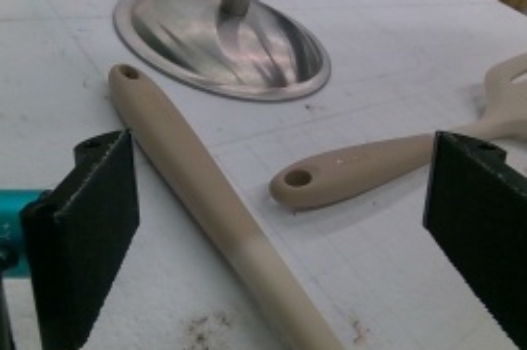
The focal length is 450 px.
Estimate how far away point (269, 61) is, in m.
0.286
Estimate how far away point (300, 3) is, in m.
0.395
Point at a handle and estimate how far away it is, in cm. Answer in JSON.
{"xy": [173, 146], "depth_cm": 18.6}
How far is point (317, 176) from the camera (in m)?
0.195
